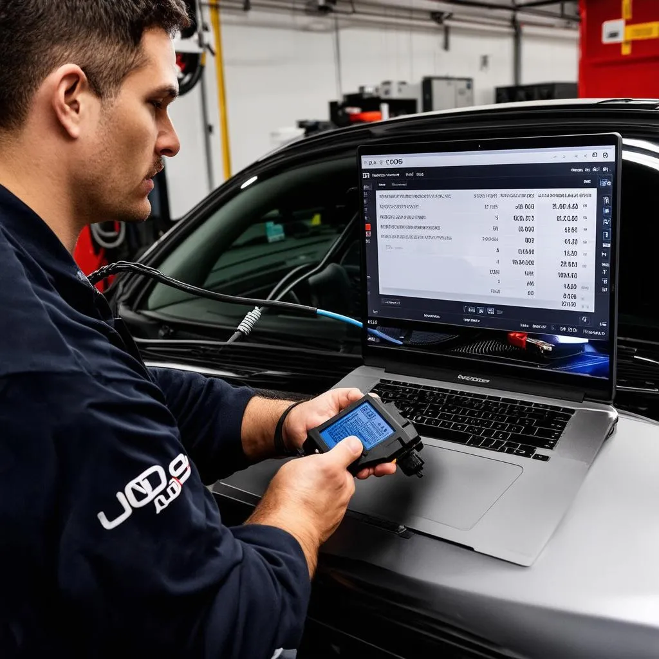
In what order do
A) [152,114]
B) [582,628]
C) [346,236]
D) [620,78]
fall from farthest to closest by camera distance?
[620,78] > [346,236] > [152,114] > [582,628]

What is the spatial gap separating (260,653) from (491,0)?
961cm

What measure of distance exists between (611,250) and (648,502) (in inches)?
12.8

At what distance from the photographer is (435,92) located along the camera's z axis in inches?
254

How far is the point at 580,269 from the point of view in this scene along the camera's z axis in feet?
3.05

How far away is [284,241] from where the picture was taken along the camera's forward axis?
192cm

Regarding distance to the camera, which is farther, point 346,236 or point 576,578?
point 346,236

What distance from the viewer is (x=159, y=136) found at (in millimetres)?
838

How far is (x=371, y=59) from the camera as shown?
7.46 meters

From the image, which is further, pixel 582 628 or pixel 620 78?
pixel 620 78

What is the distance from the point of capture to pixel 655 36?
287cm

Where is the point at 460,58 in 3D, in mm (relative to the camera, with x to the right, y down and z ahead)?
(1696, -3512, 8898)

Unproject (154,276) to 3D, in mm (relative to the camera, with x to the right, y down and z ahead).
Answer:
(-340, -103, 1339)

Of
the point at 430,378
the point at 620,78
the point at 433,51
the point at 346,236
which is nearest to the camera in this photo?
the point at 430,378

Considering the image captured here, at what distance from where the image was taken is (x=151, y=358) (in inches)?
56.2

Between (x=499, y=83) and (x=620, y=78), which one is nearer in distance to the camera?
(x=620, y=78)

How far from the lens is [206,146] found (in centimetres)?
604

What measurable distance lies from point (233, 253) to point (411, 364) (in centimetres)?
80

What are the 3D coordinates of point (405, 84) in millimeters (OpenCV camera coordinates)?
(650, -2106, 5910)

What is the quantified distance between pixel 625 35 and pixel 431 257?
8.21 feet

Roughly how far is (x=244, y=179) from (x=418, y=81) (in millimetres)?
7073

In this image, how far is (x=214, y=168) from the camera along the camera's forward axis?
617 centimetres

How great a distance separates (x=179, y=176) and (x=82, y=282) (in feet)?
17.9
